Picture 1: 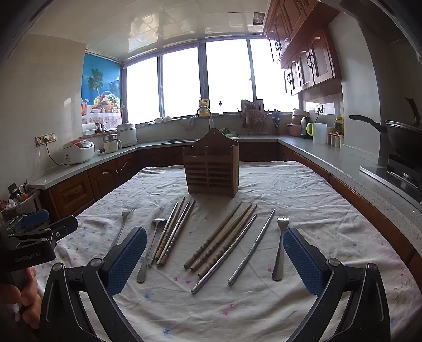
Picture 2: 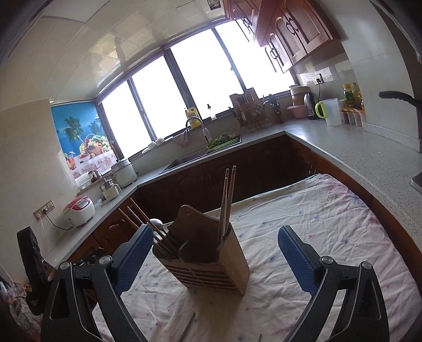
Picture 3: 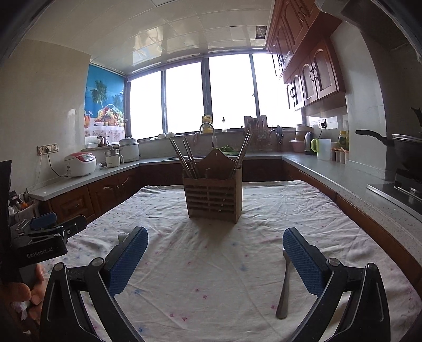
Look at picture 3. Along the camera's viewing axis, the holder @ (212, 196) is 40.9 centimeters out.
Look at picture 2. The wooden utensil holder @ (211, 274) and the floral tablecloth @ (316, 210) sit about 30.9 centimeters from each other.
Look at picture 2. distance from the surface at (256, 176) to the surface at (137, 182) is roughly 125.3 centimeters
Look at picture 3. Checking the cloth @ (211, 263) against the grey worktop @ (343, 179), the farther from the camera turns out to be the grey worktop.
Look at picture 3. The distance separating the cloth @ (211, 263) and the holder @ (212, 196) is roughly 18.2 centimeters.
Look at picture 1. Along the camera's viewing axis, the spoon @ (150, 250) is 25.3 centimeters out.
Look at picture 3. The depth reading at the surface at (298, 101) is 136.9 centimeters.
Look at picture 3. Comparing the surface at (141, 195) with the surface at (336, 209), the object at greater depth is the surface at (141, 195).
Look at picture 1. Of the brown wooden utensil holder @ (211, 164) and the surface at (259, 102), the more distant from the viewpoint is the surface at (259, 102).
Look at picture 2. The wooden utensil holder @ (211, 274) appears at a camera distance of 23.5 centimeters.
